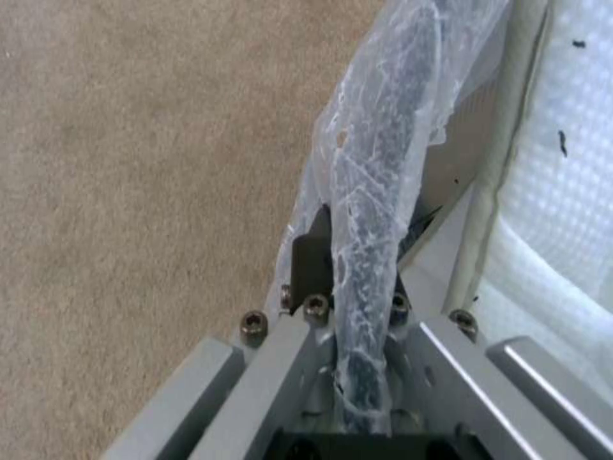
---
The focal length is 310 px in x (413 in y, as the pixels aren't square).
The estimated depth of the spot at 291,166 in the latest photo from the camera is 38.9 cm.
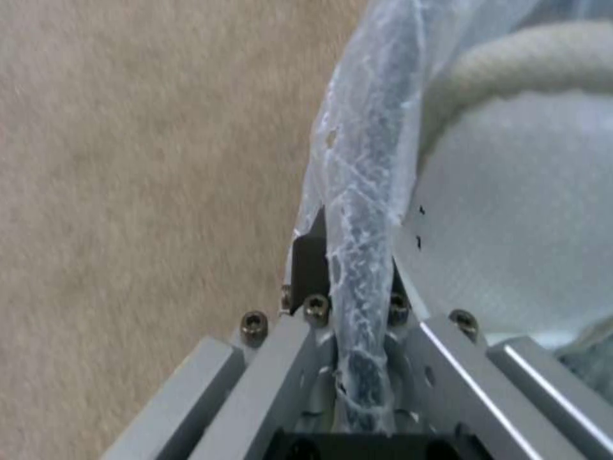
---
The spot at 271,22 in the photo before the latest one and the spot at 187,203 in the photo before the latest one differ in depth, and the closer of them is the spot at 187,203 in the photo before the latest one.
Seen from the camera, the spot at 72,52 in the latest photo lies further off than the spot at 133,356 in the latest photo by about 9.4 cm.
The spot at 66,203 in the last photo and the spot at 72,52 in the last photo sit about 17.5 cm from each other.
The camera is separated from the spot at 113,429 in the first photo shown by 31.7 cm.
